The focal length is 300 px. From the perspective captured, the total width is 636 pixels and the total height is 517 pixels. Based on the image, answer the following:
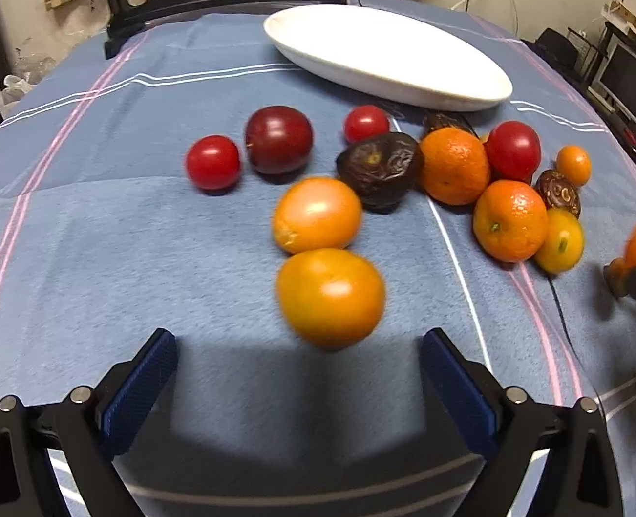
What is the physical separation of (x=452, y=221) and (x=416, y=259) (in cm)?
3.8

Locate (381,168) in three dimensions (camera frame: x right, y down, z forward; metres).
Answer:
(0.031, -0.044, 0.140)

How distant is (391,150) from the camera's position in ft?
0.461

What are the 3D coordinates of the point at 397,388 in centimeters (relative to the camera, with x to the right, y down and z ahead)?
(3.3, 5.3, 11.1)

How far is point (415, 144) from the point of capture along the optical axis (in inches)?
5.53

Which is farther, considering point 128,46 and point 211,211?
point 128,46

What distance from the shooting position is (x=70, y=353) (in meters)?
0.102

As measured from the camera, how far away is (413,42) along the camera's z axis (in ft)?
0.961

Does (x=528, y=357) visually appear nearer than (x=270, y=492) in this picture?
No

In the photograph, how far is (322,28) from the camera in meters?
0.280

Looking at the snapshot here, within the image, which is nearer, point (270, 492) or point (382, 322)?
point (270, 492)

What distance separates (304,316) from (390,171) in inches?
3.23

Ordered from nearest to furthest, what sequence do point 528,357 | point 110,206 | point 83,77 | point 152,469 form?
point 152,469, point 528,357, point 110,206, point 83,77

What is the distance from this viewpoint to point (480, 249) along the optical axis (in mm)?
149

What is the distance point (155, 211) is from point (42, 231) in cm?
8.9

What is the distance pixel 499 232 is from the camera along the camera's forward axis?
0.427 ft

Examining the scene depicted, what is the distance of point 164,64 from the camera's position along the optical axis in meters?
0.239

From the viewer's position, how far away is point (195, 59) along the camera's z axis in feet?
0.804

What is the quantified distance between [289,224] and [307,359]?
55 millimetres

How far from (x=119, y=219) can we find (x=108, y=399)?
11.5 centimetres

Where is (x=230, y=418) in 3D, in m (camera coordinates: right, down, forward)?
(-0.033, 0.062, 0.101)

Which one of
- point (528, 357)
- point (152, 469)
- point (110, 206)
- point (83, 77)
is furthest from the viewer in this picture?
point (83, 77)

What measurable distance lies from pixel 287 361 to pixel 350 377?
0.085 feet
